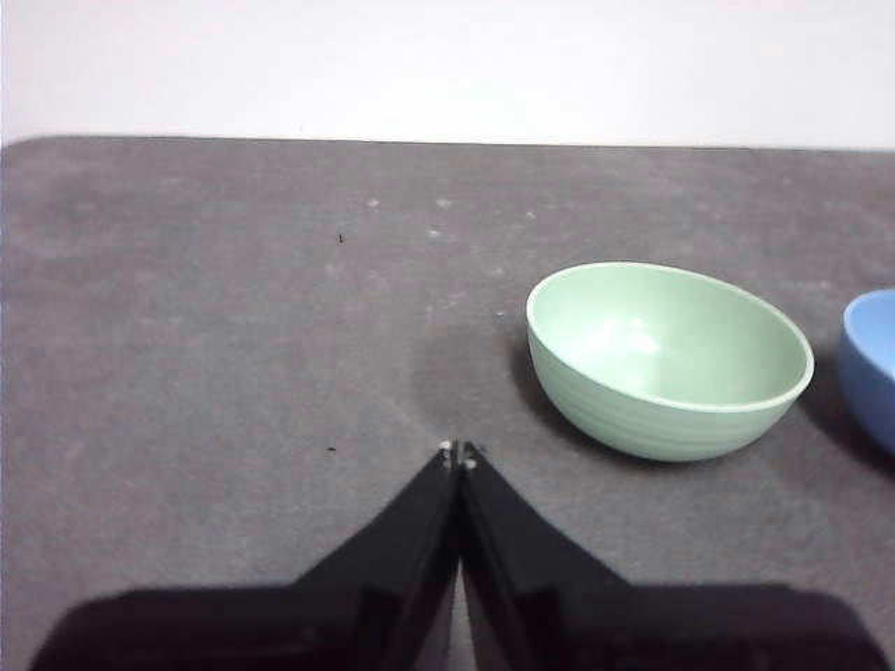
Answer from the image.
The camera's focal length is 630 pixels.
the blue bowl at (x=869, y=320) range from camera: 356 mm.
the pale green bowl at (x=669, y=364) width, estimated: 117 mm.
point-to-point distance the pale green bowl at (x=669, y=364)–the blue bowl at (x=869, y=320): 111 mm.
